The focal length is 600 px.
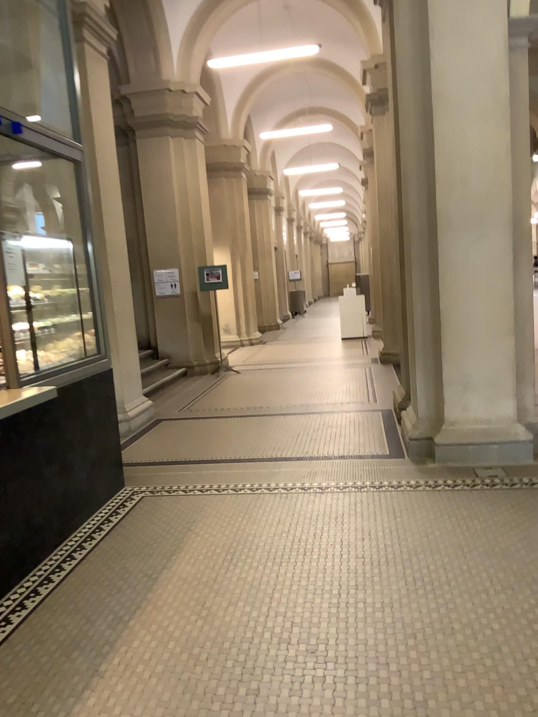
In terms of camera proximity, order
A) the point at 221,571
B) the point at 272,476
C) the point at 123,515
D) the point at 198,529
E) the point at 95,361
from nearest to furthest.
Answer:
the point at 221,571 → the point at 198,529 → the point at 123,515 → the point at 95,361 → the point at 272,476

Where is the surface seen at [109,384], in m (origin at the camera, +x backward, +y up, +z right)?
(-4.47, -0.21, -1.21)

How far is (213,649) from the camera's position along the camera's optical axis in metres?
2.42

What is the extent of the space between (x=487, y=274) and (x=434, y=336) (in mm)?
591

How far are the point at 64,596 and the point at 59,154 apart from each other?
107 inches

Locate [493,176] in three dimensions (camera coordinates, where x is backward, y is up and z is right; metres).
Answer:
(-4.31, 1.30, 1.62)

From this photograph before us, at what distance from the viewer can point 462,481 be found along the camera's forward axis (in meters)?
4.11

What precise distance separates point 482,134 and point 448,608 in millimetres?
3260

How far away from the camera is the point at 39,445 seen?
338cm

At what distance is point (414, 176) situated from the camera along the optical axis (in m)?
4.50

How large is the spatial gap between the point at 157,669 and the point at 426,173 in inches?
146

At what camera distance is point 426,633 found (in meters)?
2.42

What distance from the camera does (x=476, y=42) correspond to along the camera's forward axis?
13.8 feet

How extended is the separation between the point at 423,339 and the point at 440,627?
2.52 meters

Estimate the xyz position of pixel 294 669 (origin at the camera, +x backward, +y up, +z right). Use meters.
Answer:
(-2.25, -1.18, 0.09)

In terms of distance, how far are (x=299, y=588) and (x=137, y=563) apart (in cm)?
95

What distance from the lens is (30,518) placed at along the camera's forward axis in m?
3.22

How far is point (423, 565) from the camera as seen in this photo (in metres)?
2.97

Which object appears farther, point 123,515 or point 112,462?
point 112,462

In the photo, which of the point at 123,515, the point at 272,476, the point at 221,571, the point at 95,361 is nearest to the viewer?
the point at 221,571

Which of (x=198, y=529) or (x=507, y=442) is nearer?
(x=198, y=529)

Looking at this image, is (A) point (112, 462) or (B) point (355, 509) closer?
(B) point (355, 509)

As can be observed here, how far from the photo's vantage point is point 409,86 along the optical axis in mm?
4508
